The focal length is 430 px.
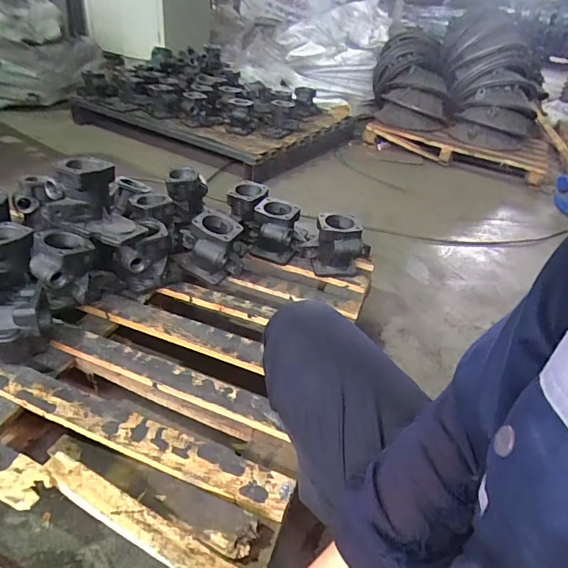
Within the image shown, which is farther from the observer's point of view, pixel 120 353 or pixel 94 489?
pixel 120 353

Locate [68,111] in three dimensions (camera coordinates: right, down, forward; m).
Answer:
(-1.138, -0.911, 2.270)

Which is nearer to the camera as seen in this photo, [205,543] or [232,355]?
[205,543]

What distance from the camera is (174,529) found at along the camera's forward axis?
0.58m

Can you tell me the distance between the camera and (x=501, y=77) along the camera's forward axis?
177.4 centimetres

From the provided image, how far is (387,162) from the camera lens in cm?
205.2

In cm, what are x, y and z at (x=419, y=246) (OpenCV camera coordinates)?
(46.8, -12.9, 149.0)

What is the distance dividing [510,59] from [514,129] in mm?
310

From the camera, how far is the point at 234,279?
1063 mm

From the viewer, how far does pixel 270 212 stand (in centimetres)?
108.9

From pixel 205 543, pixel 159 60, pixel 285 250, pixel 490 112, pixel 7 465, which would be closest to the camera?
pixel 205 543

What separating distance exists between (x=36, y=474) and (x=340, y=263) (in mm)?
747

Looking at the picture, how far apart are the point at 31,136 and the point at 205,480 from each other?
2.11 metres

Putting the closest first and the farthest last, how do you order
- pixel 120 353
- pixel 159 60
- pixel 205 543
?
1. pixel 205 543
2. pixel 120 353
3. pixel 159 60

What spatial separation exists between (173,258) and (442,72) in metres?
1.55

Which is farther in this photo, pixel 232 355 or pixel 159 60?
pixel 159 60

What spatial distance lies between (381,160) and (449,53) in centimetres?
51.8

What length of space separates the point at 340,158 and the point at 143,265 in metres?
1.41

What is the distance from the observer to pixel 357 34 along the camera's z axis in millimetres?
2103

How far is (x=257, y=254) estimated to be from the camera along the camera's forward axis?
1.14 metres

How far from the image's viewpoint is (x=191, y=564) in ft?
1.81

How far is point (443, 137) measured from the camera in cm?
197.3

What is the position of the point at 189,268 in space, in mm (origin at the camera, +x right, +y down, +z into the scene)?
(-225, -37, 1020)
